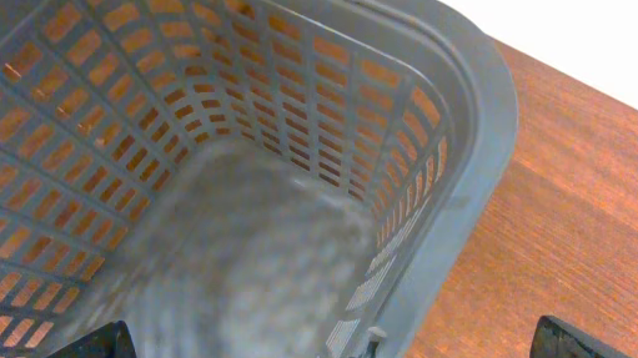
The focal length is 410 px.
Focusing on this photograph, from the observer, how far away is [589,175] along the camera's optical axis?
0.46 meters

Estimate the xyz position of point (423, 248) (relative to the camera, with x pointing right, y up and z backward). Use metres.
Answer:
(0.042, -0.028, -0.160)

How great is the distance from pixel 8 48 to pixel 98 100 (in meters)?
0.08

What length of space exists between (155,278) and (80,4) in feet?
0.86

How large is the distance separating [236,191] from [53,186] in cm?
17.5

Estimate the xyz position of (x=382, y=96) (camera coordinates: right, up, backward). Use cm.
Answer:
(4.6, 5.9, -29.2)

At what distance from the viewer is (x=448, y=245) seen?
15.9 cm

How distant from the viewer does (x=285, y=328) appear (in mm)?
394

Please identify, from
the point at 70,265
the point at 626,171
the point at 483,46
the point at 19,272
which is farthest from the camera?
the point at 626,171

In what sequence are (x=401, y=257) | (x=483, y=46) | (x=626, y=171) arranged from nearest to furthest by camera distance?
1. (x=401, y=257)
2. (x=483, y=46)
3. (x=626, y=171)

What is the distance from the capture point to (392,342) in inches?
5.79

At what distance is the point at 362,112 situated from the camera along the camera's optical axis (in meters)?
0.33

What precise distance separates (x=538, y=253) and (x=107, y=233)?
0.45 m

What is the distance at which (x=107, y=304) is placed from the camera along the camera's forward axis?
0.41 metres

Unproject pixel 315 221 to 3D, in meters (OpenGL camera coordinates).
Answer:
(-0.003, -0.046, -0.435)

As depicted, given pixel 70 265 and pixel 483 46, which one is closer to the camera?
pixel 483 46

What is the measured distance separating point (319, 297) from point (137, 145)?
229mm

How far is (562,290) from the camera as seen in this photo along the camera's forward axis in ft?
1.35

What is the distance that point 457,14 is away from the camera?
8.45 inches

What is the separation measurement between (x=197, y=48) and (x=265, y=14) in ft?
0.38

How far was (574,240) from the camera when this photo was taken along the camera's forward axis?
432 millimetres
